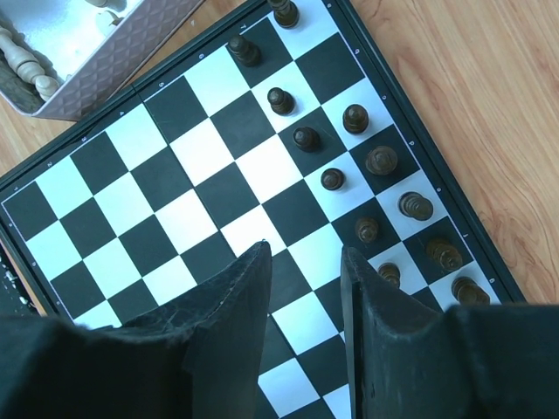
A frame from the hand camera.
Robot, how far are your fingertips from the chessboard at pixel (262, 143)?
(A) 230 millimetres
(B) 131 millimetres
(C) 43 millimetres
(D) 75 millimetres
B
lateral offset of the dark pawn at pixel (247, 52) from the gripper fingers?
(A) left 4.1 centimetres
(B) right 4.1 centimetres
A
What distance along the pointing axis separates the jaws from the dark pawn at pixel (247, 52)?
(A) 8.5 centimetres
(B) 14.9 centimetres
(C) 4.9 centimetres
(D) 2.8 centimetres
B
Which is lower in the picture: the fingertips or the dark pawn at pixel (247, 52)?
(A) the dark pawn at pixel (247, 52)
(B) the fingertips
B
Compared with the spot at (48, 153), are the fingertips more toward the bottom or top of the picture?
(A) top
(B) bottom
B
